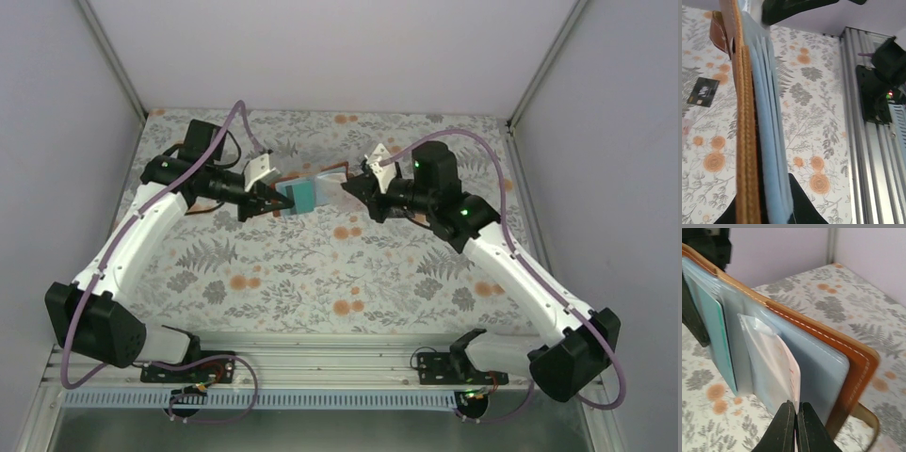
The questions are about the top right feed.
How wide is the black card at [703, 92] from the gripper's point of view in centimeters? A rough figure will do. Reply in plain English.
It measures about 5 centimetres.
